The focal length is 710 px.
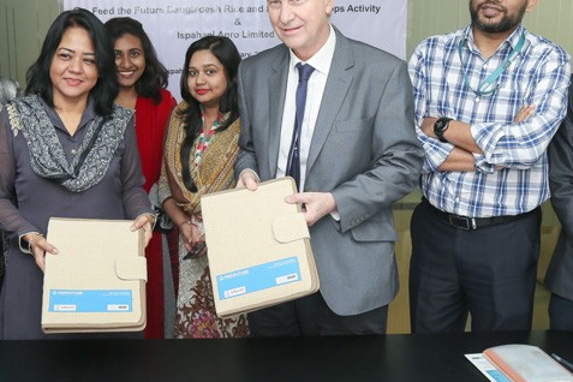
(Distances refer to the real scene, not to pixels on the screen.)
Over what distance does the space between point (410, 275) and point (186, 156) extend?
3.57 ft

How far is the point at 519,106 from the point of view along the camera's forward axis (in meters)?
2.61

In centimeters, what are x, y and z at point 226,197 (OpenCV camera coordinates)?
(-17, 2, 199)

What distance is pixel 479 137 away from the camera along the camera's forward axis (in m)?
2.52

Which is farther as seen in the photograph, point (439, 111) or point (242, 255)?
point (439, 111)

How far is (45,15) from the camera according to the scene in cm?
400

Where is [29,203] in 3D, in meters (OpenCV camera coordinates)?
(-0.90, 0.04, 2.40)

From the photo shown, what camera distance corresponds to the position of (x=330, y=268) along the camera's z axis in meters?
2.30

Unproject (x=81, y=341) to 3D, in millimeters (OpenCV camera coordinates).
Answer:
(-593, 436, 2000)

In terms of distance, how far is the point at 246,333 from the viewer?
324 cm

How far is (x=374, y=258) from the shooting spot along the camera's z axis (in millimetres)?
2329

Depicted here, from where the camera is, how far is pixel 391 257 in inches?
93.7

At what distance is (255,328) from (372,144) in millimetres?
757

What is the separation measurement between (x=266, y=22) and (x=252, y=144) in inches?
68.7

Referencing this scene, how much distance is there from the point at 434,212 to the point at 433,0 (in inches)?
77.4

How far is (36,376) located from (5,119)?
106cm

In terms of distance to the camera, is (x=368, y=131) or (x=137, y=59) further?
(x=137, y=59)

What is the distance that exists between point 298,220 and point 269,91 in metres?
0.66

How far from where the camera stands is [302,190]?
7.71ft

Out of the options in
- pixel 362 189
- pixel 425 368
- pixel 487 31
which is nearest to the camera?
pixel 425 368

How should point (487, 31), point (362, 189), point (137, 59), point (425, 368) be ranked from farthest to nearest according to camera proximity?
point (137, 59), point (487, 31), point (362, 189), point (425, 368)

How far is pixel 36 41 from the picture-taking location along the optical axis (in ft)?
13.2

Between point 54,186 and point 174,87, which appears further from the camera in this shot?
point 174,87
